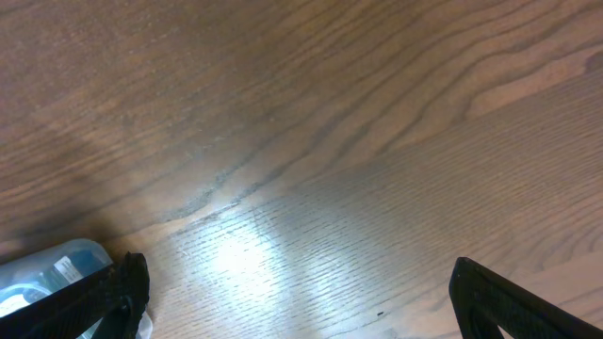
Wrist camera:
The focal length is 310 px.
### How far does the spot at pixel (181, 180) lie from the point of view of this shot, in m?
Estimated at 0.243 m.

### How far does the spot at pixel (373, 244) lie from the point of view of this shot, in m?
Estimated at 0.274 m.

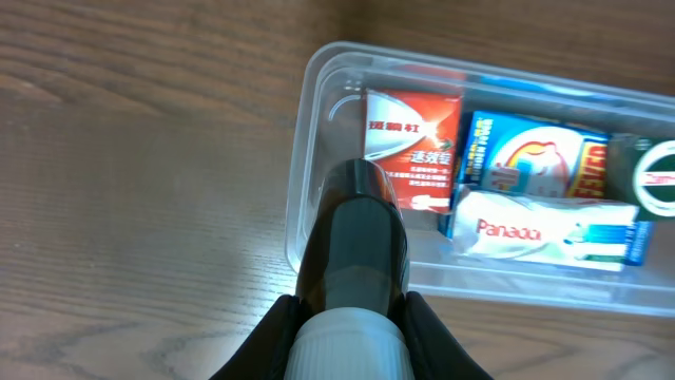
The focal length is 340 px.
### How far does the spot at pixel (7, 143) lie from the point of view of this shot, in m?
Estimated at 0.264 m.

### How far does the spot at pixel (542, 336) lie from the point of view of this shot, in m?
Estimated at 0.333 m.

